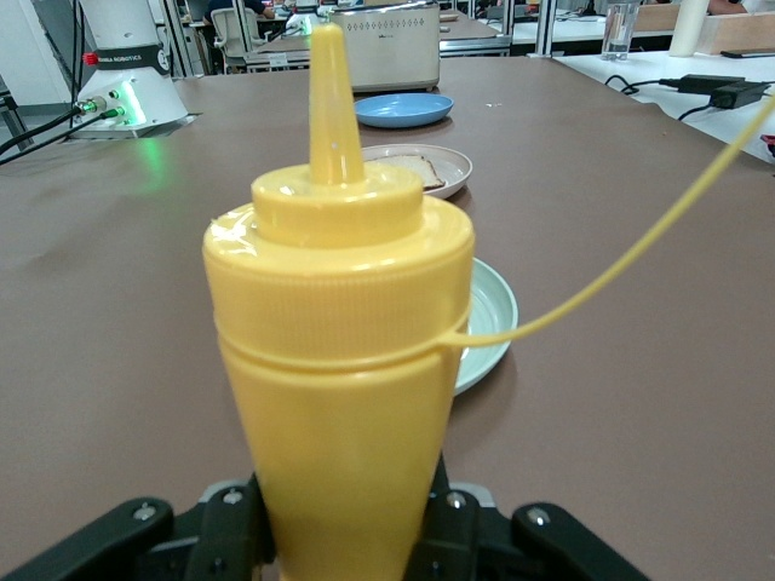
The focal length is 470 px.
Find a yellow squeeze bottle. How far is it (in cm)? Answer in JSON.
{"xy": [340, 272], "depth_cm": 7.4}
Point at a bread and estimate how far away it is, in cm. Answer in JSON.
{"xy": [434, 182], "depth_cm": 55.5}
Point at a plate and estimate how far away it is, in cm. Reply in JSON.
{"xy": [451, 164], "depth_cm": 61.4}
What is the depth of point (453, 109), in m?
0.933
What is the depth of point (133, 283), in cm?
43.5
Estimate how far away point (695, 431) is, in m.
0.260
